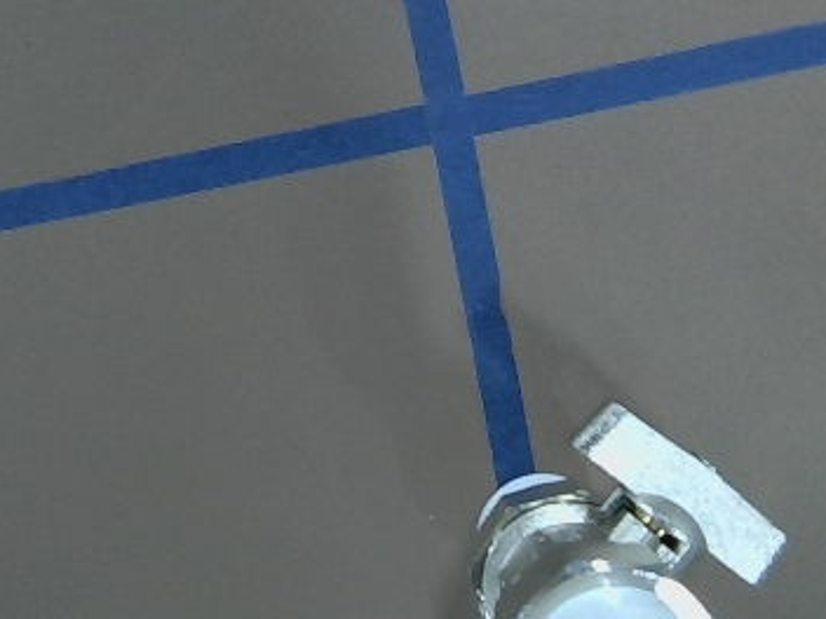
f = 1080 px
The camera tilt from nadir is 7 deg.
